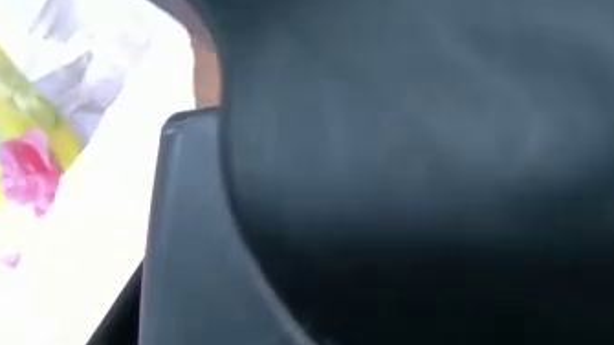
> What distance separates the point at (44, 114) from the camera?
39.2 cm
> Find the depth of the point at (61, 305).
36.9 cm
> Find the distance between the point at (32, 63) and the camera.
40.7 cm
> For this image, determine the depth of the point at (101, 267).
36.5 cm
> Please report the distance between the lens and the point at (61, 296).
36.3 cm
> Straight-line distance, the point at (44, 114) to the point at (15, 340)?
13.9 cm
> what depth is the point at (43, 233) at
30.9 cm
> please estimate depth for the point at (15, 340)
36.3 cm
